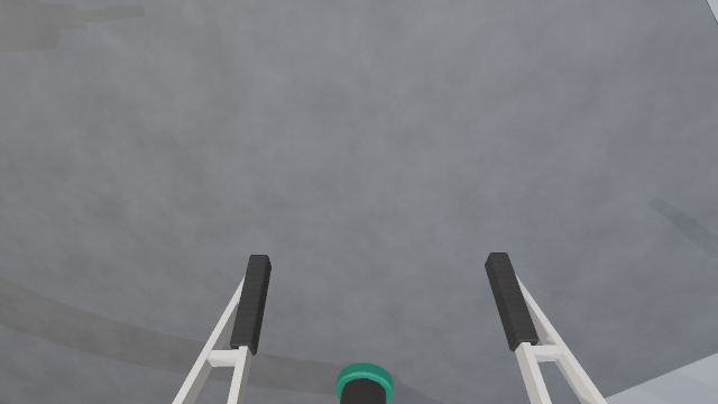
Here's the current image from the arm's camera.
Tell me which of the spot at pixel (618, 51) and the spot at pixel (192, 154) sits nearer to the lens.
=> The spot at pixel (618, 51)
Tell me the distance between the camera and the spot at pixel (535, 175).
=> 422 mm
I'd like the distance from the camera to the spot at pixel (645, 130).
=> 391 mm
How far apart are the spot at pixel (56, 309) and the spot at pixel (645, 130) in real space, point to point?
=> 837 mm
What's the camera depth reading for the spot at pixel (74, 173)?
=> 471 mm
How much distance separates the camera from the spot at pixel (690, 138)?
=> 390 mm
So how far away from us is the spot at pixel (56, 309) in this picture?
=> 577 mm
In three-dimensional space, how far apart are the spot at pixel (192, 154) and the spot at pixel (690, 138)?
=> 557 mm
